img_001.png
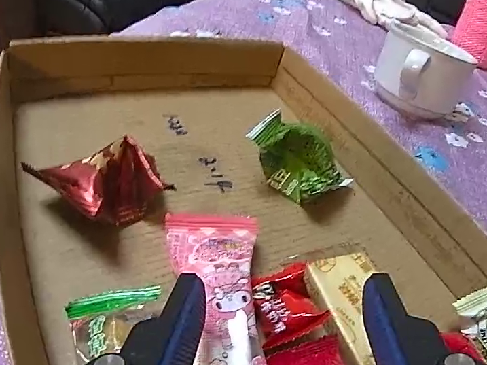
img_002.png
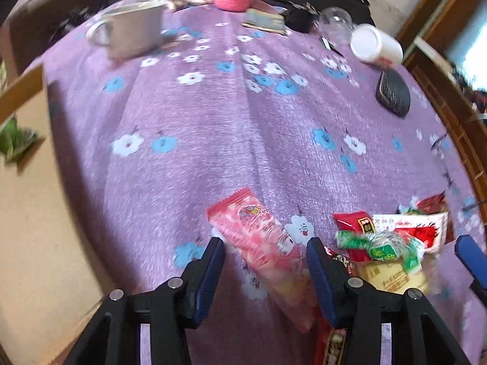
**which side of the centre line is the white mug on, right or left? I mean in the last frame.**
left

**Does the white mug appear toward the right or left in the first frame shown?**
right

